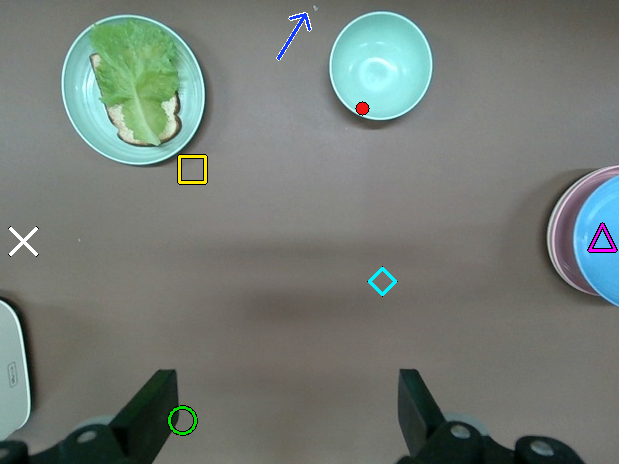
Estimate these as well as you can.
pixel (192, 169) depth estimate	559 mm
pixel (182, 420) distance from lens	626 mm
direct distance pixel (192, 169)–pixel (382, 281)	336 mm
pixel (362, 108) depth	529 mm
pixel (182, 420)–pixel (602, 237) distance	709 mm
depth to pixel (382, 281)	586 mm
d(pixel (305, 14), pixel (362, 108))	154 mm
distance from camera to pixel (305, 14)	524 mm
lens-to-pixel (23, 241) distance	577 mm
